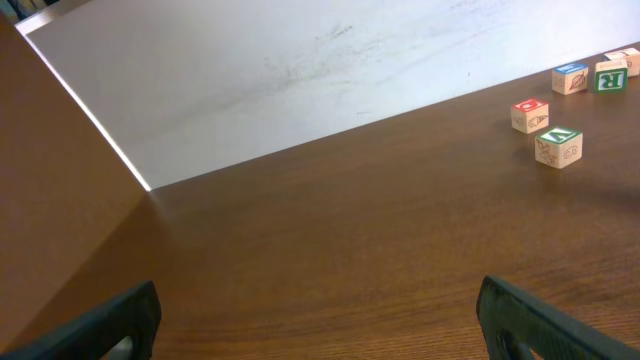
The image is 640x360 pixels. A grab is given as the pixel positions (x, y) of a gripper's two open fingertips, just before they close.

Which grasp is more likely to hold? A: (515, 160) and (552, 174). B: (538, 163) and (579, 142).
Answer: B

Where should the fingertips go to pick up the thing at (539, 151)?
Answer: [[535, 166], [587, 141]]

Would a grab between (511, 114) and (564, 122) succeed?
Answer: Yes

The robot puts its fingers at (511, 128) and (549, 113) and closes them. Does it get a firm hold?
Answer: Yes

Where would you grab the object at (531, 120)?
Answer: [[511, 129], [556, 116]]

